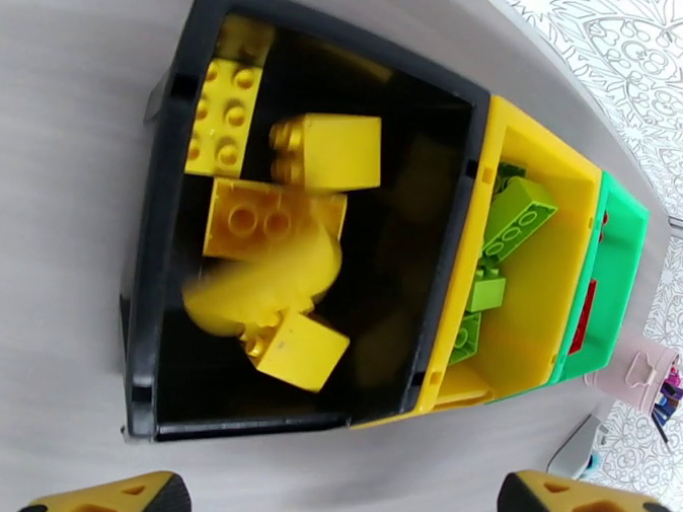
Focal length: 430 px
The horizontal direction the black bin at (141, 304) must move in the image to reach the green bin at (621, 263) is right.
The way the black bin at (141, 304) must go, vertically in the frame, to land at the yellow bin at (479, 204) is up.
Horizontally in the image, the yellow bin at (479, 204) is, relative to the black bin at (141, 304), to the right.
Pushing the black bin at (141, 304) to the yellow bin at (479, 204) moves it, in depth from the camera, farther
